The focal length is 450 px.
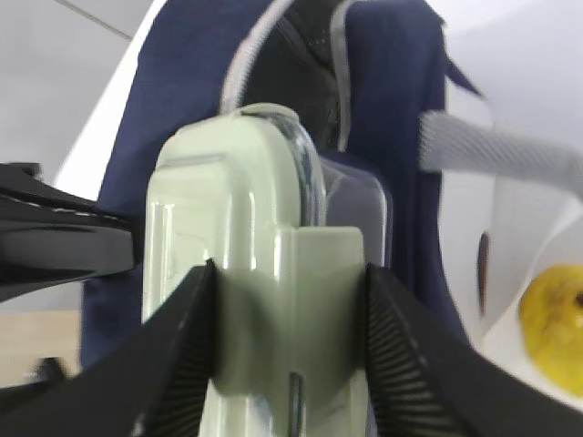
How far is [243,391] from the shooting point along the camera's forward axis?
10.0 cm

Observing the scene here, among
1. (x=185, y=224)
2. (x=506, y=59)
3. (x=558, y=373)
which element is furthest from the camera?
(x=506, y=59)

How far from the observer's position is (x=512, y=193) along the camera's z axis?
1.064ft

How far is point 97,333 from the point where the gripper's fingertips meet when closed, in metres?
0.13

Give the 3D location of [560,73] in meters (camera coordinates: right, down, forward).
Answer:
(0.190, -0.092, 0.321)

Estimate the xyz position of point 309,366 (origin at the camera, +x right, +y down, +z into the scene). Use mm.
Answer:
(3, 35, 95)

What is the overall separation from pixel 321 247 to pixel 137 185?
5.27 inches

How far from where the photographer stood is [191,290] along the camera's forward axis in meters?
0.10

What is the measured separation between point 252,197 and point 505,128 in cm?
29.1

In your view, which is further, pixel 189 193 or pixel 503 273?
pixel 503 273

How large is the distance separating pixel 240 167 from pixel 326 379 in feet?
0.17

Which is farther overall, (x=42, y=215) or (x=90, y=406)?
(x=42, y=215)

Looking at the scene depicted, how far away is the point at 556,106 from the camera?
32.0 centimetres

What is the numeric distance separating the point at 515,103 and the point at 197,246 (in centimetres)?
29.9

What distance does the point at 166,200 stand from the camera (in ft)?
0.44

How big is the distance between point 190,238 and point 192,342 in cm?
3.9

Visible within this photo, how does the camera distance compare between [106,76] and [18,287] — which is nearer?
[18,287]

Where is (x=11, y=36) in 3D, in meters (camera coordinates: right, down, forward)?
(-0.530, -0.310, 0.845)

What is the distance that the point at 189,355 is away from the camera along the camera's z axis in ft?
0.28

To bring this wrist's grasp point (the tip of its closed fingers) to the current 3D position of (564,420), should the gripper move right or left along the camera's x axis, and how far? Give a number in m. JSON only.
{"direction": "right", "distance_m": 0.036}

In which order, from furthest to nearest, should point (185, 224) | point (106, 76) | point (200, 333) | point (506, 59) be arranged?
point (106, 76) → point (506, 59) → point (185, 224) → point (200, 333)

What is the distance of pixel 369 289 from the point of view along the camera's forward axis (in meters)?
0.10

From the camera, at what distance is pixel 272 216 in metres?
0.10

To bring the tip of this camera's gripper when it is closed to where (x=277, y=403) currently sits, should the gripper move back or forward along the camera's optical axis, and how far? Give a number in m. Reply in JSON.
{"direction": "back", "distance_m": 0.026}

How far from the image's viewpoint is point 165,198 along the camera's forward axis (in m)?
0.14

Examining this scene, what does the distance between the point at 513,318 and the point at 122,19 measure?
3.329ft

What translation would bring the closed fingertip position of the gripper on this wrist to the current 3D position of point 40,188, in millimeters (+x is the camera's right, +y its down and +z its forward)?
(-119, -32, 93)
